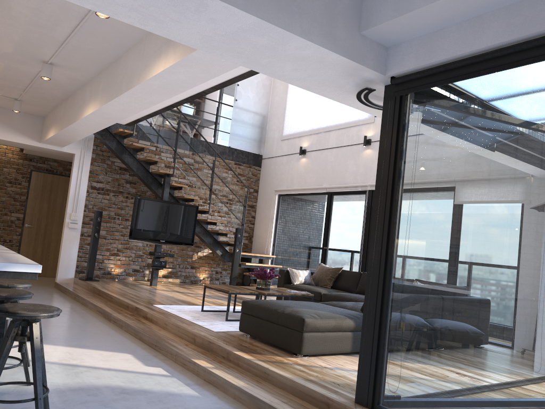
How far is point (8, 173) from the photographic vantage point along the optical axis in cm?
924

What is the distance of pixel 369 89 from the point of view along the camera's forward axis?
10.0 feet

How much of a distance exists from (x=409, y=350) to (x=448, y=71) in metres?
1.61

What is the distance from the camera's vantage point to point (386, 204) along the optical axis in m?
2.98

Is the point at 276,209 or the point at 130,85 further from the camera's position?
the point at 276,209

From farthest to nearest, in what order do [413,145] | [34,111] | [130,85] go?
1. [34,111]
2. [130,85]
3. [413,145]

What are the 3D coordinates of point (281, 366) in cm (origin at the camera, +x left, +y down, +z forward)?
(-7, 120, 366)

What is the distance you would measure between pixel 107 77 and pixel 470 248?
4.16 meters

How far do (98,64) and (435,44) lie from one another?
3771 mm

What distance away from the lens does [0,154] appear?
361 inches

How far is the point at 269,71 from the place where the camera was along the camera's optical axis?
3.10 m

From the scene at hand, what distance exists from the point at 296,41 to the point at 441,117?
3.15ft

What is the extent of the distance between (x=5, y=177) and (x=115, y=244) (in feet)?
8.83

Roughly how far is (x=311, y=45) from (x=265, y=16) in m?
0.35

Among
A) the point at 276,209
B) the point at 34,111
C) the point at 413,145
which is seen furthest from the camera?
the point at 276,209

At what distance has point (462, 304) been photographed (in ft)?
8.24

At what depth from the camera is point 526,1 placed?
2.28 meters

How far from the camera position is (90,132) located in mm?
6624

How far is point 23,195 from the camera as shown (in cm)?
940

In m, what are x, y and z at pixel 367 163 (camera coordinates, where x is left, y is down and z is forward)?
(-1.62, -0.83, 8.04)

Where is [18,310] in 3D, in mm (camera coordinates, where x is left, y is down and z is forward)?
(1354, 524, 2515)

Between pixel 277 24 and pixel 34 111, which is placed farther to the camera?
pixel 34 111

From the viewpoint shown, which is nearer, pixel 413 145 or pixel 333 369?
pixel 413 145
